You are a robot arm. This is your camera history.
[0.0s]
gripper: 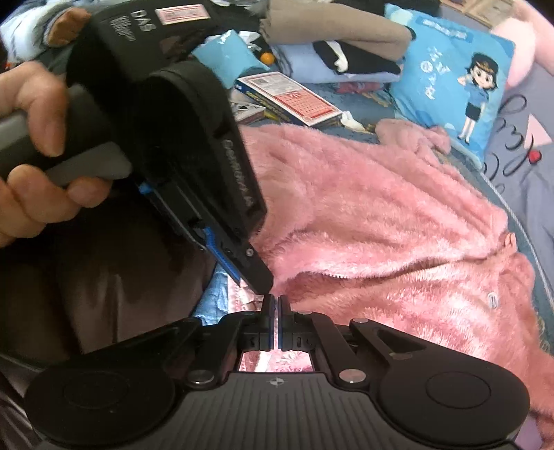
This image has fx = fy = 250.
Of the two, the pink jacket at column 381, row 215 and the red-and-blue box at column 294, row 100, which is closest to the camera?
the pink jacket

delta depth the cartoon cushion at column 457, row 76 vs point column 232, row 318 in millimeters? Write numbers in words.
three hundred thirty-two millimetres

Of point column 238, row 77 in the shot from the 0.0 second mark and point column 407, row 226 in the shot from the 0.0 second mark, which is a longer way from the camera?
point column 238, row 77 in the shot from the 0.0 second mark

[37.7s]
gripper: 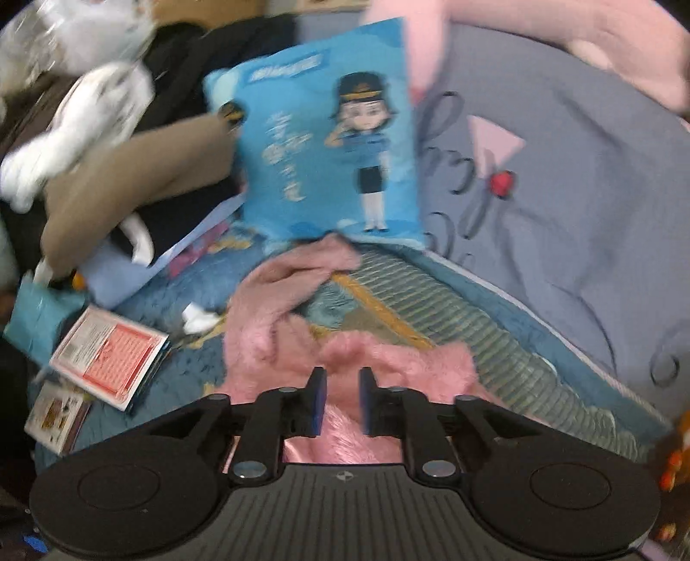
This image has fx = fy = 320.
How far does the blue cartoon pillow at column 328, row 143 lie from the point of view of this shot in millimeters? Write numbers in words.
four hundred seventy-one millimetres

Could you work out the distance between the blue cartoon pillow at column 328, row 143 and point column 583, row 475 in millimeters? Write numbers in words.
five hundred twenty millimetres

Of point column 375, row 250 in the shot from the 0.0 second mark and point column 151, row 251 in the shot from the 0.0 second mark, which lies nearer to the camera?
point column 151, row 251 in the shot from the 0.0 second mark

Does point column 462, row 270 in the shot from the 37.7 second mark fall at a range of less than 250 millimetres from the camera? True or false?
false

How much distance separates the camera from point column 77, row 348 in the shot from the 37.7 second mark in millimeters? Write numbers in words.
three hundred twenty-eight millimetres

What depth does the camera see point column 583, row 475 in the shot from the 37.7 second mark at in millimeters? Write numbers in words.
forty-three millimetres

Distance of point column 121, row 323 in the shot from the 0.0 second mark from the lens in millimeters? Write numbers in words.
one hundred twenty-eight millimetres

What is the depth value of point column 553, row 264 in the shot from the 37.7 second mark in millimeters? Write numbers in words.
four hundred thirty-four millimetres

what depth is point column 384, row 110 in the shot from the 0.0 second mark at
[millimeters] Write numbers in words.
five hundred fifty millimetres

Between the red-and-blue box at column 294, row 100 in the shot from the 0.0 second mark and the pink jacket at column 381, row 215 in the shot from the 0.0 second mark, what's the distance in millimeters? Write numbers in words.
two hundred sixty millimetres

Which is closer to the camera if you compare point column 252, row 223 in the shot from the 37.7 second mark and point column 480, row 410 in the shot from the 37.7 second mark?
point column 480, row 410 in the shot from the 37.7 second mark

